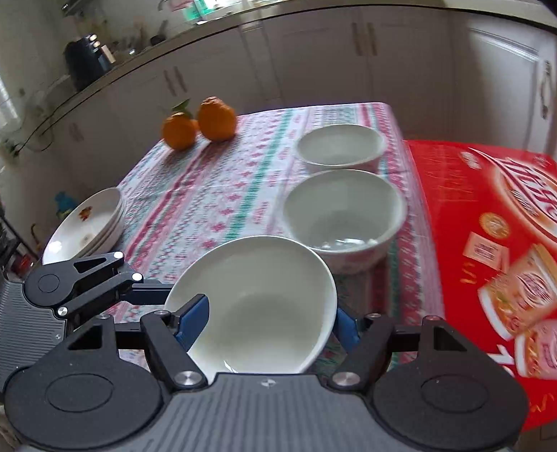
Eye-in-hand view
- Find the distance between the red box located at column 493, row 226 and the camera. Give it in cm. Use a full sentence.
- The red box located at column 493, row 226 sits 23.4 centimeters from the camera.
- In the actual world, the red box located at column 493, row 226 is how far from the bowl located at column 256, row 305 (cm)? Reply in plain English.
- Straight-line distance, the red box located at column 493, row 226 to the bowl located at column 256, row 305: 27.5 centimeters.
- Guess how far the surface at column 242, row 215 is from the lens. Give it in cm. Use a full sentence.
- The surface at column 242, row 215 has a depth from the camera of 32.8 centimeters.
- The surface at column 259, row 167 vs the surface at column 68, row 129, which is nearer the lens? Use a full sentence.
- Of the surface at column 68, row 129 and the surface at column 259, row 167, the one nearer the lens is the surface at column 259, row 167.
